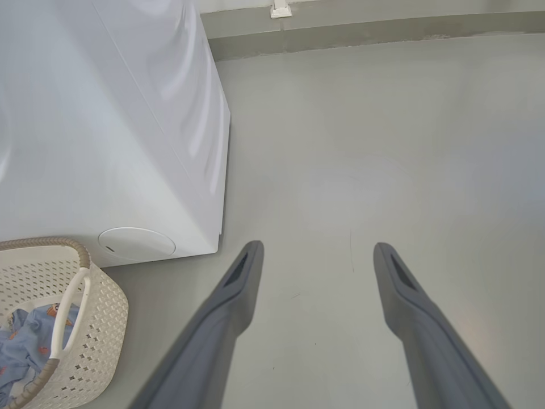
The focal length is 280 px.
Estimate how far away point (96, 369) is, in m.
0.326
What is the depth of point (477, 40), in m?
0.857
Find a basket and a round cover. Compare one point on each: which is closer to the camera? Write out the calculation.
Basket: pixel (100, 307), depth ≈ 34.8 cm
Round cover: pixel (136, 243), depth ≈ 41.6 cm
Depths: 34.8 < 41.6
Closer: basket
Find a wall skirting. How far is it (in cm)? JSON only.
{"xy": [428, 34], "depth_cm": 88.8}
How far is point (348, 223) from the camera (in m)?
0.486
